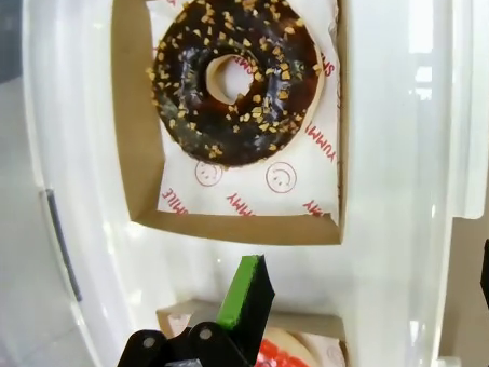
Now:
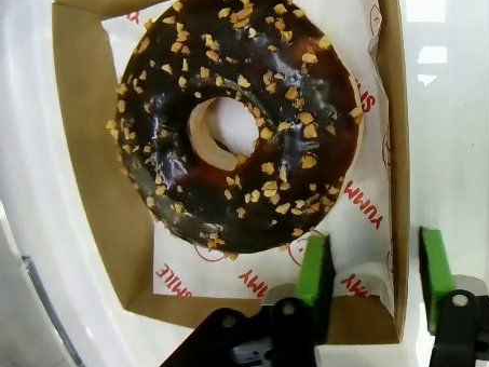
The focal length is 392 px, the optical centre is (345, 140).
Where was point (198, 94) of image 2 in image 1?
[215, 50]
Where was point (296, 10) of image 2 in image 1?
[283, 1]
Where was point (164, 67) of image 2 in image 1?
[195, 31]
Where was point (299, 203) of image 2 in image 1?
[275, 123]
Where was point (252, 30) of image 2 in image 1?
[255, 11]
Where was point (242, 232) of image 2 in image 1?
[235, 144]
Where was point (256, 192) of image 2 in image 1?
[247, 114]
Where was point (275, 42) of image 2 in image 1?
[269, 19]
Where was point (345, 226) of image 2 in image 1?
[309, 162]
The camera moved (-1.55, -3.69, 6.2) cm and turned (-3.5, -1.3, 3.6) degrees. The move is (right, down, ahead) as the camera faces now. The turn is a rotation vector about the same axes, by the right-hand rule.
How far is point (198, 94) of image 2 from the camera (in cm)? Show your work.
Same point in image 1: (215, 50)
Lens distortion: too large to triangulate
Depth: about 12.2 cm
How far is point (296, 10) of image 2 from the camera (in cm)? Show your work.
Same point in image 1: (283, 1)
Lens distortion: too large to triangulate
Depth: about 11.8 cm
